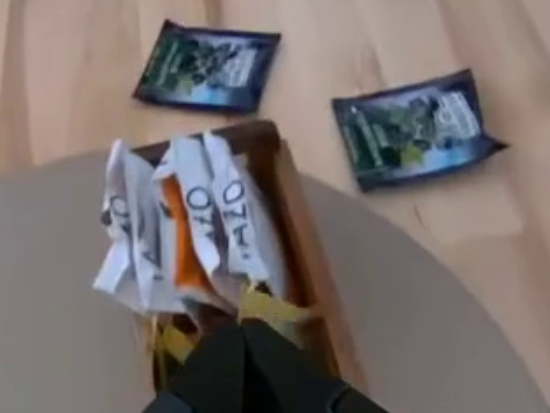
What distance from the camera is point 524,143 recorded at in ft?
1.03

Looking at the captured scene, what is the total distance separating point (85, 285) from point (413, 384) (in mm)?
159

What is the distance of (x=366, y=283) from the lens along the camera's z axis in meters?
0.27

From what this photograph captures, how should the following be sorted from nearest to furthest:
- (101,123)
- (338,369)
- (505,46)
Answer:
(338,369) → (101,123) → (505,46)

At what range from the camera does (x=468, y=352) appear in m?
0.26

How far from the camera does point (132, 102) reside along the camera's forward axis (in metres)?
0.33

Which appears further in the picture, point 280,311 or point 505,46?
point 505,46

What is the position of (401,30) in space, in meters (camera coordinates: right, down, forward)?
(0.072, -0.103, 0.359)

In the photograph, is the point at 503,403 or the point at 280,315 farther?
the point at 503,403

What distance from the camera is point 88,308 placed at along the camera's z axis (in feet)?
0.87

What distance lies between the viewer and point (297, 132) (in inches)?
12.62

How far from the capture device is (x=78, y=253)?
28.0cm

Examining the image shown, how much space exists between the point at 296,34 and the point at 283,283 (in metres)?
0.19

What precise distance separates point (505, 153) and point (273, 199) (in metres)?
0.13

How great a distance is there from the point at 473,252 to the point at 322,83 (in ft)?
0.41

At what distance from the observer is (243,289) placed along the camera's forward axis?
202 millimetres

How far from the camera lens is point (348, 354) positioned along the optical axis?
20.8cm

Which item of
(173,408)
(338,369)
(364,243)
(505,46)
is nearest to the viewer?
(173,408)

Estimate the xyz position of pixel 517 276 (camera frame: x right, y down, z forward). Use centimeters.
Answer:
(10.8, 3.3, 27.5)

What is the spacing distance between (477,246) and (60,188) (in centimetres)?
21.4

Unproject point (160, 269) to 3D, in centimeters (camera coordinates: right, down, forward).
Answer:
(-4.0, 2.2, 19.4)

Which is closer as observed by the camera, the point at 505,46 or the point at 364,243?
the point at 364,243

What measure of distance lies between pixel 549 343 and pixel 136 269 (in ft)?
0.59
